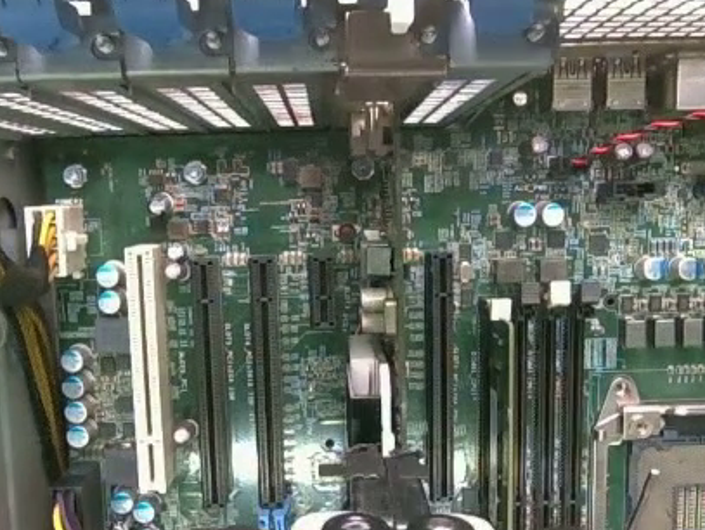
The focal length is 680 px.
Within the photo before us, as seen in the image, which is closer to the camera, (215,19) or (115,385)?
(215,19)

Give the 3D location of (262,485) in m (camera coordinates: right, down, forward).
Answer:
(-0.033, 0.081, 0.247)

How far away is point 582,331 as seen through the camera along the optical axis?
0.243 metres

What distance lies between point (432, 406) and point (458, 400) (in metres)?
0.010

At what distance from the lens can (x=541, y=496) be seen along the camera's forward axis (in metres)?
0.251

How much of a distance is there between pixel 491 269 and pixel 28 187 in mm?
165

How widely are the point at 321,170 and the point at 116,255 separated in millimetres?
78

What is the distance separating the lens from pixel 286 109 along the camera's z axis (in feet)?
0.611

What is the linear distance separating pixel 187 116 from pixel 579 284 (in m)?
0.138

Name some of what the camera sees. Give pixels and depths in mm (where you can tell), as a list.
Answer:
- motherboard (297, 196): 241 mm
- blue slot clips (182, 14): 120 mm
- card (373, 371)

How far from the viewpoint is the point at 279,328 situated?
24.4 cm

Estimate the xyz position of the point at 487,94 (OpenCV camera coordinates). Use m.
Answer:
(0.033, -0.042, 0.169)

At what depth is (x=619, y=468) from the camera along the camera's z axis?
0.252 meters

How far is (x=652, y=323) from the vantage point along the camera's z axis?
244 mm

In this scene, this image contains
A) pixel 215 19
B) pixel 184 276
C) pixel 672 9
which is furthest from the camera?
pixel 184 276

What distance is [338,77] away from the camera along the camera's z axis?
0.454 feet

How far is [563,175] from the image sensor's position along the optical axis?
0.242m

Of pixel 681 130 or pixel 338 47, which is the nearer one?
pixel 338 47
